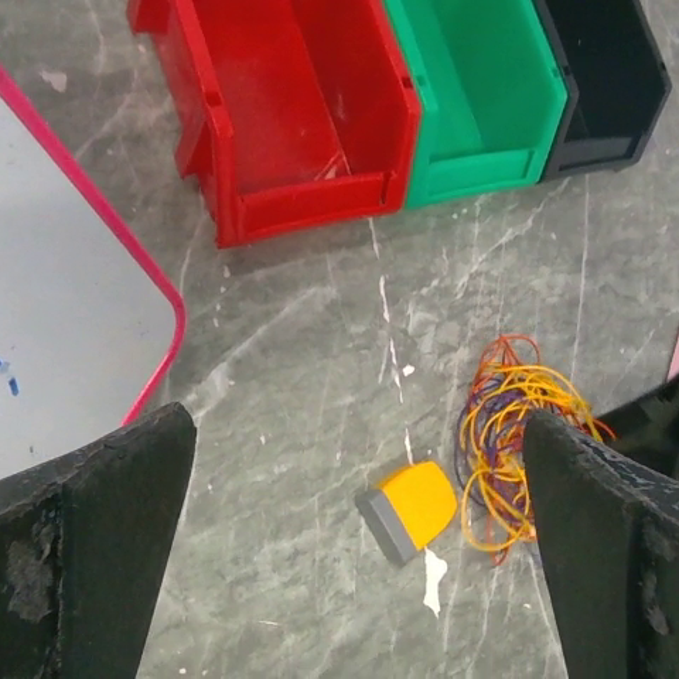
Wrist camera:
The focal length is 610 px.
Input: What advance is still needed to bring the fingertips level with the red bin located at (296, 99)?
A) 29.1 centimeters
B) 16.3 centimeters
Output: A
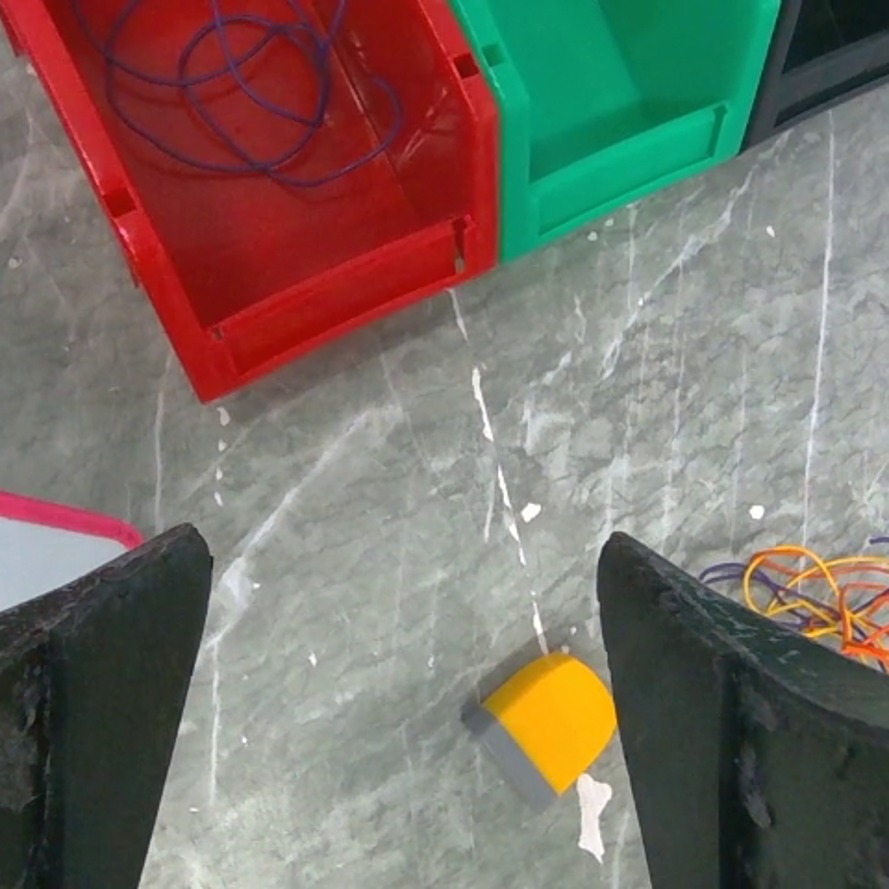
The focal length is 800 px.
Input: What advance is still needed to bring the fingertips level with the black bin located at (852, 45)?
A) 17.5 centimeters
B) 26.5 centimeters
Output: B
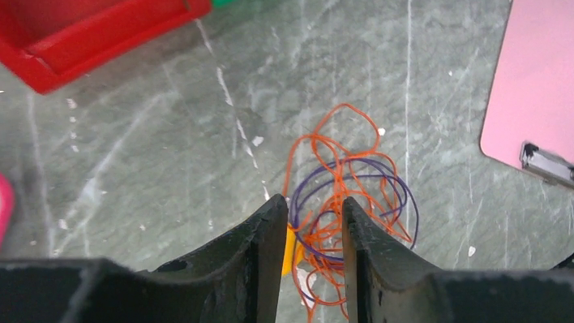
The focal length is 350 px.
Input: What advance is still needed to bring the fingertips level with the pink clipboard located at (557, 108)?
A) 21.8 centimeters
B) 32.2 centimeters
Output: A
